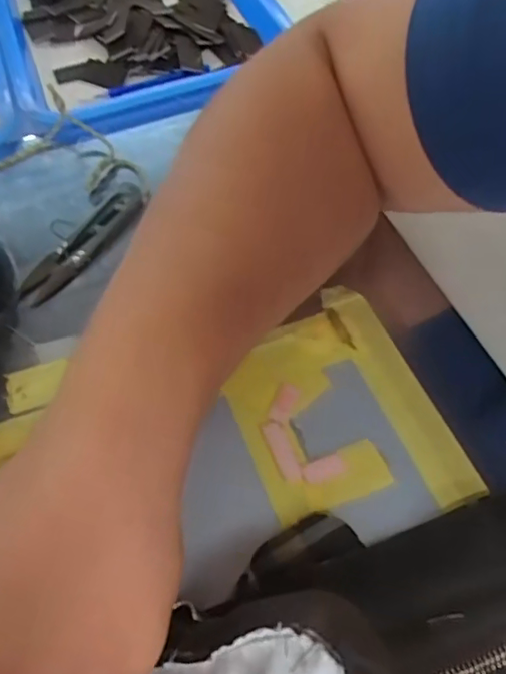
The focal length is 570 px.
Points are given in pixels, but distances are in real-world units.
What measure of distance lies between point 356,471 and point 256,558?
0.208ft

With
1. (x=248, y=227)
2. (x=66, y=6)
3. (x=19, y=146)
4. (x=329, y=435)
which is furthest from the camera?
(x=66, y=6)

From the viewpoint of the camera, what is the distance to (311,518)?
0.857ft

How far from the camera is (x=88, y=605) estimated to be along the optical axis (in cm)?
17.0

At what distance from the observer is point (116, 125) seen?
41.6cm

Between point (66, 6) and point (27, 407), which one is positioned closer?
point (27, 407)

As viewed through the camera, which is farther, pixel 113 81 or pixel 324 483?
pixel 113 81

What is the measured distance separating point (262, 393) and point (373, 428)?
0.193 ft

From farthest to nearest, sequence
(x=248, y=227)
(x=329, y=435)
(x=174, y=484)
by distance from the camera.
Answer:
(x=329, y=435) > (x=248, y=227) > (x=174, y=484)

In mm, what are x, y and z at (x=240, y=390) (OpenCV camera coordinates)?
(-6, 28, 296)

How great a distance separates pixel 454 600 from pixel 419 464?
6.1cm

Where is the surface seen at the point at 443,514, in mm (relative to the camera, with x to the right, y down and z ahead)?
(87, 81, 263)

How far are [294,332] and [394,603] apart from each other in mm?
142

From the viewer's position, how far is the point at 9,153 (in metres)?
0.397

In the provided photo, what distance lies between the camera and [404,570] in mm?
252

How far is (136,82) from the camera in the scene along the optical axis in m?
0.449

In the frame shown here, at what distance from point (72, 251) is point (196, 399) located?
0.591ft

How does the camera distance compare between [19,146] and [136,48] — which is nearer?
[19,146]

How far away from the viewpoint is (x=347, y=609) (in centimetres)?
16.8

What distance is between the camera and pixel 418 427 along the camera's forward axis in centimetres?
28.8

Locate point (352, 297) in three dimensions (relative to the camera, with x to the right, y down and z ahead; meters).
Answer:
(0.056, -0.022, 0.326)

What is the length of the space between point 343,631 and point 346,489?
0.367 ft

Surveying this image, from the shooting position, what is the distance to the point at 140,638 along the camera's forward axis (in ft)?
0.585
